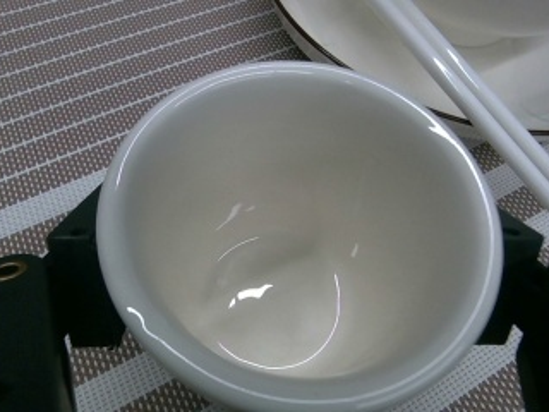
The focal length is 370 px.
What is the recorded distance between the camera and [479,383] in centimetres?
11.9

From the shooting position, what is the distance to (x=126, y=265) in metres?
0.065

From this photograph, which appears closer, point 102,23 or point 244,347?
point 244,347

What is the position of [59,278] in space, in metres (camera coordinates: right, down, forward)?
(-0.044, 0.015, 0.074)

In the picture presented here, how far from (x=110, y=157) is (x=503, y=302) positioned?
0.133 metres

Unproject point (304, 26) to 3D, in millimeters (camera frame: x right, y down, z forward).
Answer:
(12, -74, 153)

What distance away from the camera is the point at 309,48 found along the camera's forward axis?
139mm

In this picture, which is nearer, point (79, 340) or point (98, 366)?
point (79, 340)

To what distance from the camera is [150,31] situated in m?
0.171

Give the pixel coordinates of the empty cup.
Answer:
(295, 232)

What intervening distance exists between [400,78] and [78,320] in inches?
5.47

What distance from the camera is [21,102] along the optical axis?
14.8cm

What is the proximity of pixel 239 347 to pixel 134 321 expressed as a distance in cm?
5.4

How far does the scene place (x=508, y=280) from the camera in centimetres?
8.1

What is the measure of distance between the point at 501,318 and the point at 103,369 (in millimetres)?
107

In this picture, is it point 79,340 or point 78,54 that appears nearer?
point 79,340

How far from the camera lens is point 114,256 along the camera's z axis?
65 mm

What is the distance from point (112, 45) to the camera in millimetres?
165
